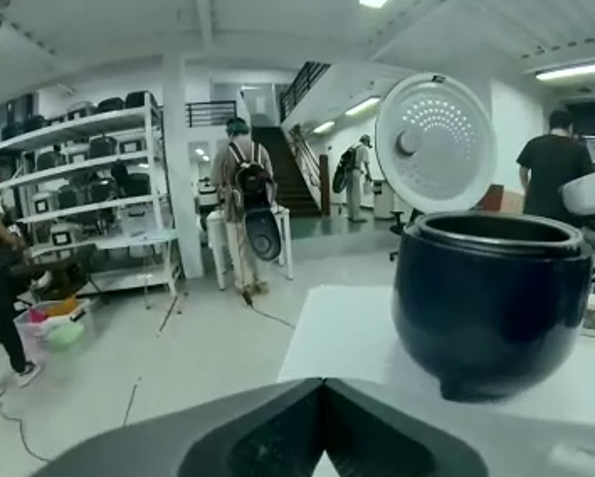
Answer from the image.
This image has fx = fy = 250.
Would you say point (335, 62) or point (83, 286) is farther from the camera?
Point (335, 62)
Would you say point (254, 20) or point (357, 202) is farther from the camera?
Point (357, 202)
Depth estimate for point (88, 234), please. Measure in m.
~2.50 meters
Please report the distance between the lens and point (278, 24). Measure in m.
~2.43 meters
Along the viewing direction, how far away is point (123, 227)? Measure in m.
~2.33 meters
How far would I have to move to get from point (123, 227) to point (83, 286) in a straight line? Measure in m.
~0.69 meters
